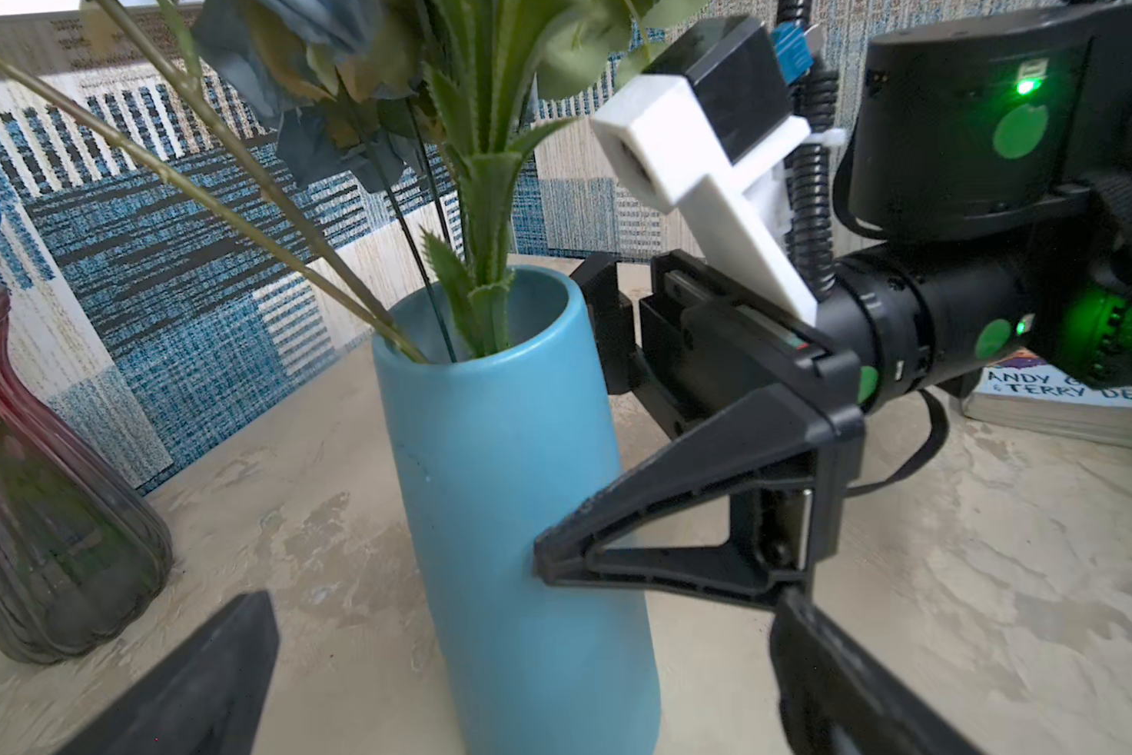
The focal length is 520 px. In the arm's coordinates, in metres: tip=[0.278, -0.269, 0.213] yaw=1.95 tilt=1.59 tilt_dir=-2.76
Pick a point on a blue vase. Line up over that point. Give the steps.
Blue vase: pixel (496, 426)
Spot straight below the gripper: below the picture
Gap right in the picture ~ -0.005 m
Gap up in the picture ~ 0.056 m
Picture right, in the arm's axes = (cos(yaw), sin(yaw)) = (cos(1.95), sin(1.95)) = (-0.370, 0.929)
Picture up, in the arm's axes = (-sin(yaw), cos(yaw)) = (-0.929, -0.370)
Move = gap right * picture right + gap up * picture up = -0.005 * (-0.370, 0.929) + 0.056 * (-0.929, -0.370) = (-0.050, -0.025) m
Goal = tip + move = (0.278, -0.269) + (-0.050, -0.025) = (0.228, -0.294) m
Distance to move = sqrt((-0.050)**2 + (-0.025)**2) = 0.056 m
Lined up to begin with (within 0.02 m)? 0.056 >= 0.02, so no
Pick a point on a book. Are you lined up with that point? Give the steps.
Book: pixel (1024, 394)
Spot straight below the gripper: below the picture
Gap right in the picture ~ 0.332 m
Gap up in the picture ~ 0.240 m
Picture right, in the arm's axes = (cos(yaw), sin(yaw)) = (cos(1.95), sin(1.95)) = (-0.370, 0.929)
Picture up, in the arm's axes = (-sin(yaw), cos(yaw)) = (-0.929, -0.370)
Move = gap right * picture right + gap up * picture up = 0.332 * (-0.370, 0.929) + 0.240 * (-0.929, -0.370) = (-0.346, 0.220) m
Goal = tip + move = (0.278, -0.269) + (-0.346, 0.220) = (-0.068, -0.049) m
Distance to move = sqrt((-0.346)**2 + 0.220**2) = 0.410 m
Lined up (within 0.02 m)? 0.410 >= 0.02, so no
